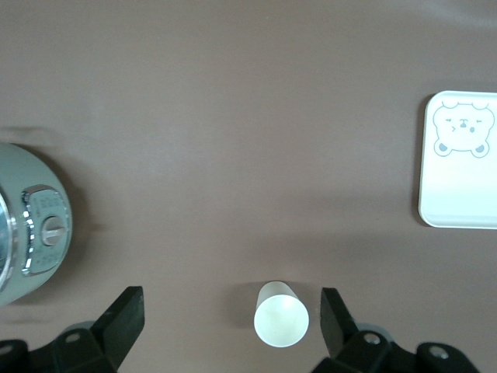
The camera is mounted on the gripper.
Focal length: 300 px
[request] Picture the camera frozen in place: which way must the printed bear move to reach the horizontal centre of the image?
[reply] left
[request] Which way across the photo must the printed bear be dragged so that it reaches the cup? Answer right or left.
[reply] left
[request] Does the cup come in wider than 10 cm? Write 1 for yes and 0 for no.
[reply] 0
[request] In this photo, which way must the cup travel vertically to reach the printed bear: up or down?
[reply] up
